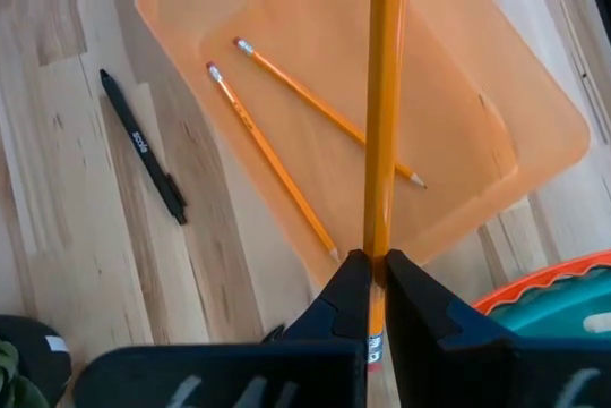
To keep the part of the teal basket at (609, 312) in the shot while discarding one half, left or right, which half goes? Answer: left
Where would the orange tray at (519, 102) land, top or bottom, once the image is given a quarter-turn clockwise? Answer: bottom
